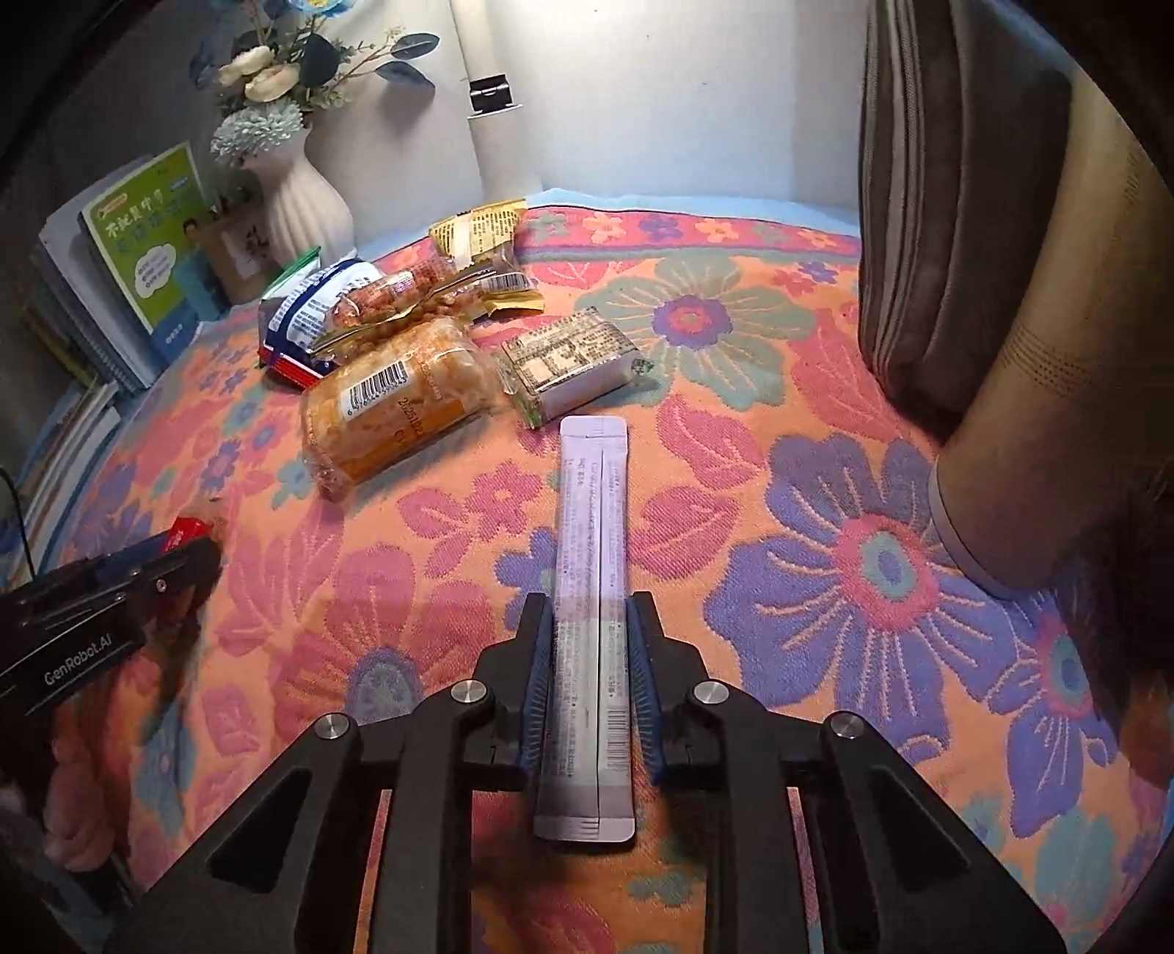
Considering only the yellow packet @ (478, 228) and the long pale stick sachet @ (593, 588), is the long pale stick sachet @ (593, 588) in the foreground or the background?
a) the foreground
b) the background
a
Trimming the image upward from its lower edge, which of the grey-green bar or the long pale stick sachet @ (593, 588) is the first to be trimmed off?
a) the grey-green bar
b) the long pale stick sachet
b
